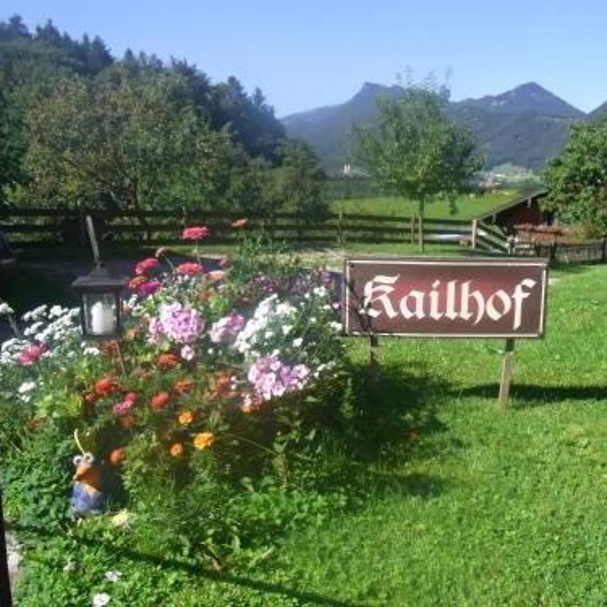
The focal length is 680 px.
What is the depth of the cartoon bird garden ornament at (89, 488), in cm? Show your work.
Edges: (83, 452), (96, 515)
Actual span ≈ 33.4 cm
Apparent span = √((96 - 83)² + (515 - 452)²) = 64 px
Depth = focal length × actual span / apparent span = 680 × 33.4 / 64 = 354.9 cm
